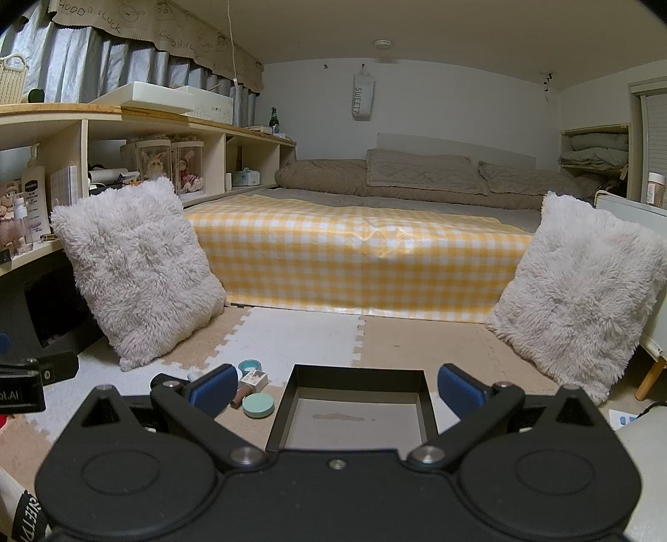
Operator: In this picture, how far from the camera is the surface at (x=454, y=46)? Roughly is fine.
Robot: 4 ft
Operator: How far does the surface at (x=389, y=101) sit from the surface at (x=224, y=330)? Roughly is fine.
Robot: 6 ft
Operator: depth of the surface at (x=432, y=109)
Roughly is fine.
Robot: 6 ft
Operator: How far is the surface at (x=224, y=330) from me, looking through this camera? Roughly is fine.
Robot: 2 ft
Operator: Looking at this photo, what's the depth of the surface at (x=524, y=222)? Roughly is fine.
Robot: 4 ft
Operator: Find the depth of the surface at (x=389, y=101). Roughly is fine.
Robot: 6 ft
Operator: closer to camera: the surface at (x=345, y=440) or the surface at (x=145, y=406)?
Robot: the surface at (x=145, y=406)
